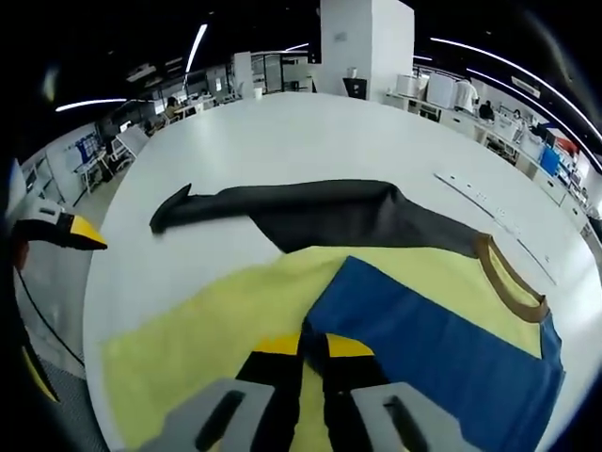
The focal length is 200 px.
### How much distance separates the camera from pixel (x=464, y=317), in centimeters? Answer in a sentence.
In camera coordinates, pixel (x=464, y=317) has a depth of 11.3 cm.

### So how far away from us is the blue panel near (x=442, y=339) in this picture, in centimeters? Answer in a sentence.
The estimated depth of the blue panel near (x=442, y=339) from the camera is 10.5 cm.

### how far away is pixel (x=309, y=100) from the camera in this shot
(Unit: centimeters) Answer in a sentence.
The camera sees pixel (x=309, y=100) at a depth of 82.4 cm.

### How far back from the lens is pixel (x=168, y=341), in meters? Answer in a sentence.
Looking through the camera, pixel (x=168, y=341) is about 0.110 m away.

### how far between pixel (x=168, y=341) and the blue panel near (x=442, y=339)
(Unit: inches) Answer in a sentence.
The vector from pixel (x=168, y=341) to the blue panel near (x=442, y=339) has a length of 8.0 in.

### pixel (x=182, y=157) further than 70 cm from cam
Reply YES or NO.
NO

